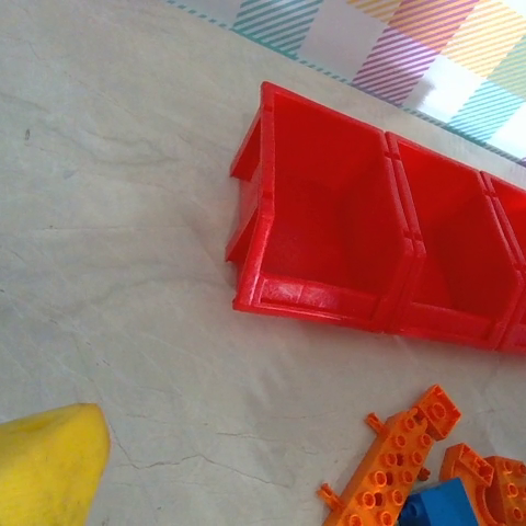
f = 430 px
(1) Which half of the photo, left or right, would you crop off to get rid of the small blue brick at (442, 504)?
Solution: Right
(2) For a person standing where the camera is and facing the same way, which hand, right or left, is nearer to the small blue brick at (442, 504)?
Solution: Right
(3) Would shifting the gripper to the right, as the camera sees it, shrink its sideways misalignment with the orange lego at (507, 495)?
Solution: Yes
